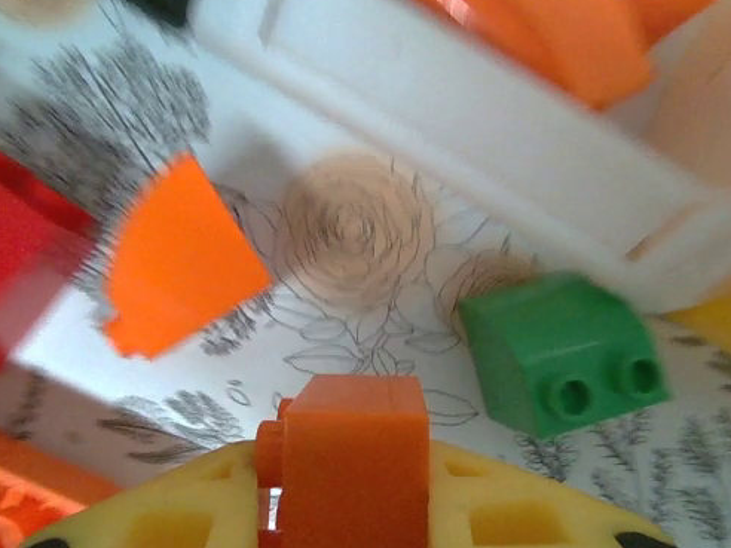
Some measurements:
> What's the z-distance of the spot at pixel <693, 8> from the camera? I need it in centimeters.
Estimated at 14.3 centimeters.
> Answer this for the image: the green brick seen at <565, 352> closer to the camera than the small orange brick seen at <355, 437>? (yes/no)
No
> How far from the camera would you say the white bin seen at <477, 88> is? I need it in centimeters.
11.2 centimeters from the camera.
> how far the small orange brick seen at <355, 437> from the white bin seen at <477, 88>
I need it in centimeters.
Close to 7.3 centimeters.
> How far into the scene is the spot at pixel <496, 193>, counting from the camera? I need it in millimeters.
It's 123 millimeters away.
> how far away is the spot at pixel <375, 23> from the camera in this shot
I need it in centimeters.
It's about 10.9 centimeters away.
